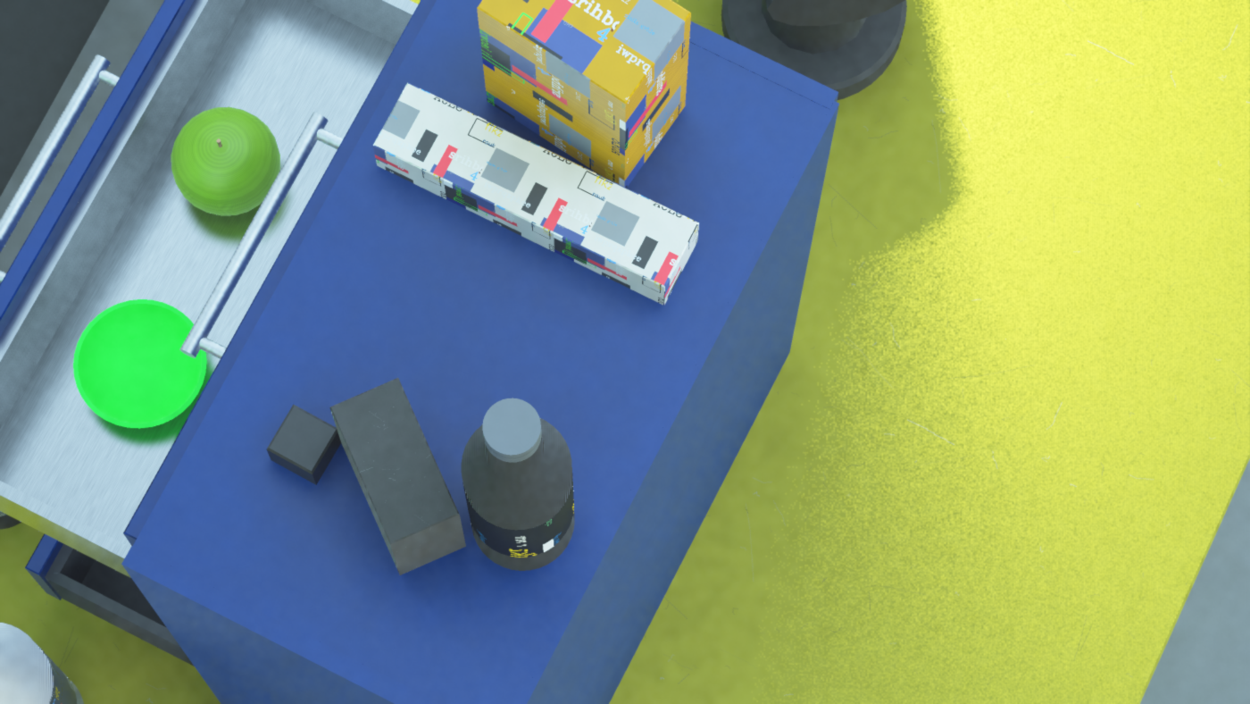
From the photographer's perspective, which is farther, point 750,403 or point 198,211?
point 750,403

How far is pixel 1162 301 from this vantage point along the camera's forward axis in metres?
2.613

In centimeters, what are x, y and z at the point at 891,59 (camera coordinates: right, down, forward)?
(20.7, -22.7, 264.9)

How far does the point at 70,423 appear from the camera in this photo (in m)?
2.217

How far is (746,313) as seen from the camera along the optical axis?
2105mm

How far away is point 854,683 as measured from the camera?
2537 mm

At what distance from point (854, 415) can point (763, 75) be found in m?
0.596

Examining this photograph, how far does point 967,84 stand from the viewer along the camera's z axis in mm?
2657

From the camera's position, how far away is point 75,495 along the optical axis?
7.234 feet

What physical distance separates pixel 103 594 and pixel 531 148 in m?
0.709

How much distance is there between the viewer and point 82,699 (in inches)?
99.57

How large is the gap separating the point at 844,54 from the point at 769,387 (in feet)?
0.881

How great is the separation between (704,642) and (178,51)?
64.0 cm

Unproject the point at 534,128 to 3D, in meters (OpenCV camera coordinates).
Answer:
(-0.054, -0.133, 2.023)

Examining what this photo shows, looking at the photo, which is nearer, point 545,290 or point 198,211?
point 545,290

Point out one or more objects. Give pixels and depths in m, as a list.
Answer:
- bottle (519,487): 1.802 m

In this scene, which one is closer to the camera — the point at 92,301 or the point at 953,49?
the point at 92,301

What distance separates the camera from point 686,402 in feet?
6.573
